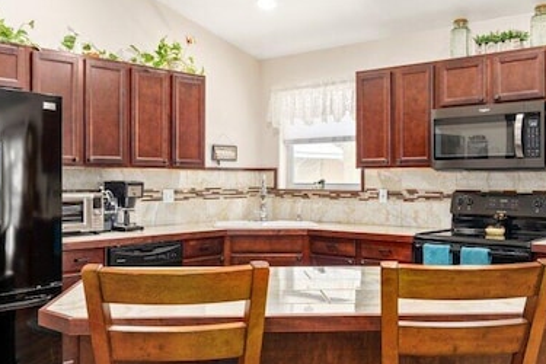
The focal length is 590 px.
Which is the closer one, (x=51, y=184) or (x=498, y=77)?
(x=51, y=184)

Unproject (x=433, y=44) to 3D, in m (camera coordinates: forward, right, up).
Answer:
(4.69, 1.27, 1.09)

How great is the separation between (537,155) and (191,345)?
3128 millimetres

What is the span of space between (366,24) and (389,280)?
3719 mm

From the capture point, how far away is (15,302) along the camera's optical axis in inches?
125

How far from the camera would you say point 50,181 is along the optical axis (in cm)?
334

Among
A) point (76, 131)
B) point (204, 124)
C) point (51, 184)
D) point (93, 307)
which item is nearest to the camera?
point (93, 307)

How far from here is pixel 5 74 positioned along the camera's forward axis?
3.54m

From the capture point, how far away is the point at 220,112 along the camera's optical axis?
214 inches

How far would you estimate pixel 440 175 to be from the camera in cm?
467

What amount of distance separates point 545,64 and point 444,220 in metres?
1.39

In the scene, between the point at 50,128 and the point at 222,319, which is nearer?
the point at 222,319

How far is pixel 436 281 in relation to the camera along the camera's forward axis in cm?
142

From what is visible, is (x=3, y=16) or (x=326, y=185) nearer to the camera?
(x=3, y=16)

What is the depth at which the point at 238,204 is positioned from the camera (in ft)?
18.4

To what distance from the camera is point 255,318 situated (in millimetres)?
1435

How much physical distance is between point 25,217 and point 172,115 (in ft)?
5.45

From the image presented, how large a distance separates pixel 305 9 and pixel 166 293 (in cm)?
374

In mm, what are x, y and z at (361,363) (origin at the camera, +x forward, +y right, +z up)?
(1811, 273, -559)

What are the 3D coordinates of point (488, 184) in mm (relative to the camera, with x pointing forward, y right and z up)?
(4430, 1610, -18)

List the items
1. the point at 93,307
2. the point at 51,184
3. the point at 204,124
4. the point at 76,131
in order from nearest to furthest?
the point at 93,307 → the point at 51,184 → the point at 76,131 → the point at 204,124

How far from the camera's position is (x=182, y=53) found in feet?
16.7

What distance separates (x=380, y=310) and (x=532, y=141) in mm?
2740
